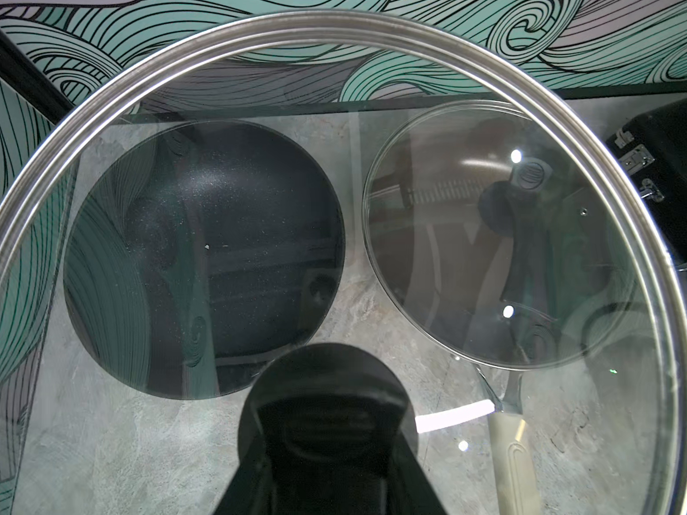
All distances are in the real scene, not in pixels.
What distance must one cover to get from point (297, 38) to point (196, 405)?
38.3 centimetres

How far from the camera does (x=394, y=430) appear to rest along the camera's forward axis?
0.245 feet

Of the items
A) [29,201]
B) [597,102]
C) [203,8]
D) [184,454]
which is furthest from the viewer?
[597,102]

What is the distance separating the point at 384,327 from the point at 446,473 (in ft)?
0.557

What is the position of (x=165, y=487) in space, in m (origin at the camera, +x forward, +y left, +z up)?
(0.331, 0.208, -0.251)

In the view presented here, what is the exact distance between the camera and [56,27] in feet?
1.235

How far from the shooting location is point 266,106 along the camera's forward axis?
51.5cm

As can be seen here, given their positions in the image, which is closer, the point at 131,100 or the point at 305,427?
the point at 305,427

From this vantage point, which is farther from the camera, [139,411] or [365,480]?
[139,411]

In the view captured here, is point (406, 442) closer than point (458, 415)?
Yes

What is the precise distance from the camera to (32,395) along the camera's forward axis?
35.1 centimetres

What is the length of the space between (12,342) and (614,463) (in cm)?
75.9

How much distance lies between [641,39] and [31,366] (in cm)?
99.0

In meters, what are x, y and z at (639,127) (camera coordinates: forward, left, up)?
(0.447, -0.421, 0.174)

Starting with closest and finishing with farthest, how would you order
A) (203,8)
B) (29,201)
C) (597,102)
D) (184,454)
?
(29,201), (184,454), (203,8), (597,102)

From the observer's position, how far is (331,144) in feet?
1.578

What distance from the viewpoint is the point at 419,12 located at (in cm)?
41.9

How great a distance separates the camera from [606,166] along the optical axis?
138 mm

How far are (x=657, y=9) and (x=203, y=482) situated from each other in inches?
33.56

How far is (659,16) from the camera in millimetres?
464

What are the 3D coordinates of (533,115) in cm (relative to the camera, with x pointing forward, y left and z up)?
(14.1, -8.6, 6.0)

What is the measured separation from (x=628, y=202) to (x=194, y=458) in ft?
1.442

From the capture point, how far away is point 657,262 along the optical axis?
134 mm
